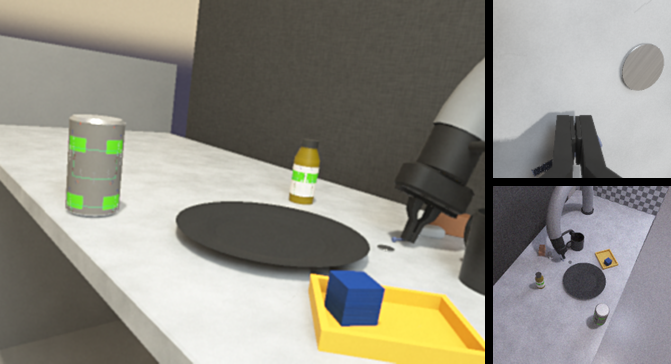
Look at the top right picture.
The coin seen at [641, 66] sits 15.2 centimeters from the camera.
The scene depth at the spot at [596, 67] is 14.5 centimeters.
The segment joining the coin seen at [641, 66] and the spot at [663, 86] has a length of 2.0 centimeters.
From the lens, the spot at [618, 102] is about 15.7 centimeters away.
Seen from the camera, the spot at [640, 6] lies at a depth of 14.2 centimeters.
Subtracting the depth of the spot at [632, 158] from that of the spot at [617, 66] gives -2.6 centimeters.
